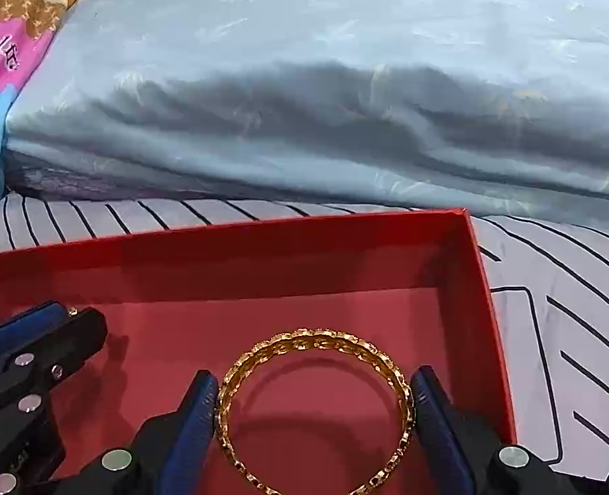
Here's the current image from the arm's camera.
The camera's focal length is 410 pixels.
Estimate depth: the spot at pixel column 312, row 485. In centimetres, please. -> Roughly 12.6 cm
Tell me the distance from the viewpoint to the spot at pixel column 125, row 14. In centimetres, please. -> Roughly 40.3 cm
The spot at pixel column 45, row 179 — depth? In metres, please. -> Roughly 0.353 m
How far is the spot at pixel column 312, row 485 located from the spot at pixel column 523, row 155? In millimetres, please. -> Roughly 227 mm
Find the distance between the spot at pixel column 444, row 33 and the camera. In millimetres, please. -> Roughly 245 mm
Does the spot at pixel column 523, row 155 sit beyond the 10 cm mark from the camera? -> Yes
